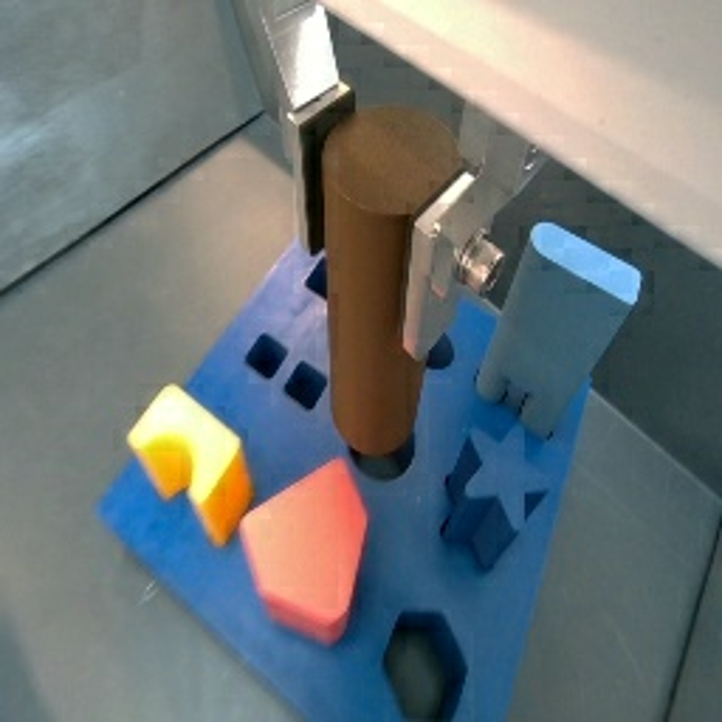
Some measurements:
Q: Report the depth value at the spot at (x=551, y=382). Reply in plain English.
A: 252 millimetres or so.
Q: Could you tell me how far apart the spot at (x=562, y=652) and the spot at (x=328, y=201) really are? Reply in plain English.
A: Straight line: 264 millimetres.
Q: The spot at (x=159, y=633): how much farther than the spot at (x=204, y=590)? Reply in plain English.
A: Around 36 millimetres deeper.
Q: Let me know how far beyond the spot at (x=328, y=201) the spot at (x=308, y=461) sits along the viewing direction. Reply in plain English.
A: It's 139 millimetres farther away.
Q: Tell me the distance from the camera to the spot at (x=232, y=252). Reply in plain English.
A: Its depth is about 405 millimetres.
